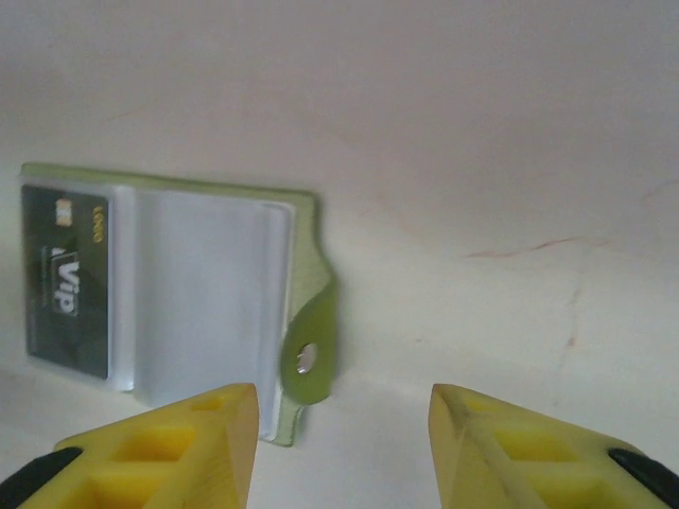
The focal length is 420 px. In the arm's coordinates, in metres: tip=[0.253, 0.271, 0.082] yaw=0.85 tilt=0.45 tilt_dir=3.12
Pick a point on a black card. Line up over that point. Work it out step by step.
Black card: at (65, 223)
Going straight down, the gripper lands at: (396, 322)
Offset right in the picture ≈ -0.149 m
Offset up in the picture ≈ 0.036 m
Picture right, in the arm's axes = (cos(yaw), sin(yaw)) = (cos(0.85), sin(0.85)) = (0.660, 0.751)
Picture up, in the arm's axes = (-sin(yaw), cos(yaw)) = (-0.751, 0.660)
Move = offset right × picture right + offset up × picture up = -0.149 × (0.660, 0.751) + 0.036 × (-0.751, 0.660) = (-0.125, -0.088) m
Target = tip + move = (0.253, 0.271) + (-0.125, -0.088) = (0.128, 0.183) m
Distance to move = √((-0.125)² + (-0.088)²) = 0.153 m
Lined up to begin with (within 0.02 m)? 0.153 ≥ 0.02, so no
